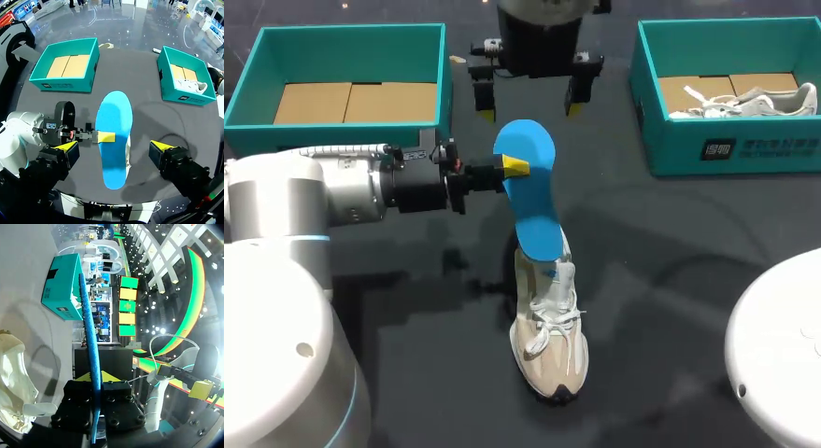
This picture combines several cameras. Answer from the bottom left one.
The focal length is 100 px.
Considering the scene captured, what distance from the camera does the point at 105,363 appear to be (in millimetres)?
2126

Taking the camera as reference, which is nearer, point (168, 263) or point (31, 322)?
point (31, 322)

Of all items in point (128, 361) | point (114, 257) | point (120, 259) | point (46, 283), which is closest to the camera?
point (46, 283)

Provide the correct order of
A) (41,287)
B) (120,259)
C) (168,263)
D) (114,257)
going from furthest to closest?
(120,259) → (114,257) → (168,263) → (41,287)

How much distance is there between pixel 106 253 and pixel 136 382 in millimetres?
9480

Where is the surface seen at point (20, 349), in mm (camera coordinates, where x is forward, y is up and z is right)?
(111, -24, -152)

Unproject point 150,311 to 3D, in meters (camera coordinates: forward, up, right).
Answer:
(6.022, 1.624, 2.591)

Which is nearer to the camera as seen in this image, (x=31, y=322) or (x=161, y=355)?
(x=31, y=322)

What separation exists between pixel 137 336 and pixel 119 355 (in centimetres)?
526.2

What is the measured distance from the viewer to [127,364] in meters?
2.277

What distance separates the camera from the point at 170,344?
431.4 centimetres

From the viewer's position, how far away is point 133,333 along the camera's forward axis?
23.403ft

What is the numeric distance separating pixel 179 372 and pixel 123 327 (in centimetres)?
690.9

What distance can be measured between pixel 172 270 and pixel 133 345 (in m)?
5.374

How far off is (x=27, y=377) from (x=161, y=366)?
0.907 ft

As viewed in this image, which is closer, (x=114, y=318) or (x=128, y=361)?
(x=128, y=361)

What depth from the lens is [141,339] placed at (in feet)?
22.951

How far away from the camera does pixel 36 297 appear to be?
0.932ft

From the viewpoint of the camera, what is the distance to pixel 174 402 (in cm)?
347.5

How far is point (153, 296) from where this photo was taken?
5673 millimetres

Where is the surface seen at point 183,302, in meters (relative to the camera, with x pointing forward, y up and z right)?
(3.651, 1.549, 3.474)

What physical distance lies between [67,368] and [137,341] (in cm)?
680.2

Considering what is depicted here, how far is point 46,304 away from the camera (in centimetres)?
35.2
